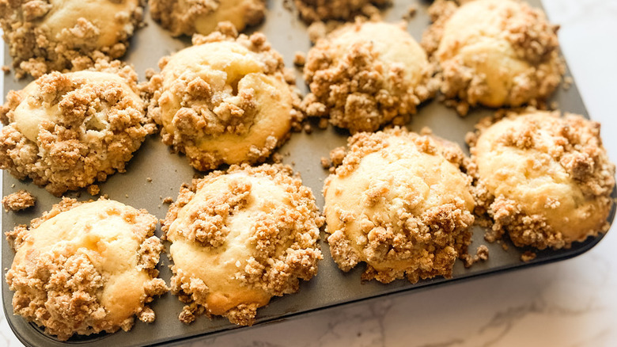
3D distance between the baked muffin at pixel 85,268 and the surface at 164,235: 4.8 cm
distance between the surface at 388,200 and the surface at 537,253: 9.3 cm
the baked muffin at pixel 85,268 depth: 40.3 cm
sensor-to-surface at 164,235 distance: 43.5 cm
